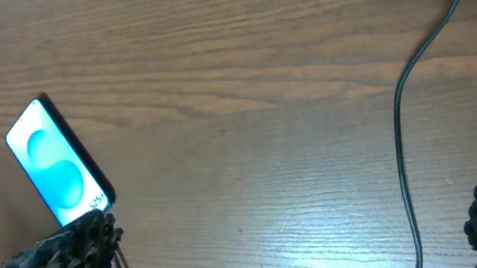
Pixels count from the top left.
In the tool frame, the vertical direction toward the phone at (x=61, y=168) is down.
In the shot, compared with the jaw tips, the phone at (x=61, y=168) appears higher.
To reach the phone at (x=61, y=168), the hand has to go left.
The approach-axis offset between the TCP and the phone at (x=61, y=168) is 25 centimeters.
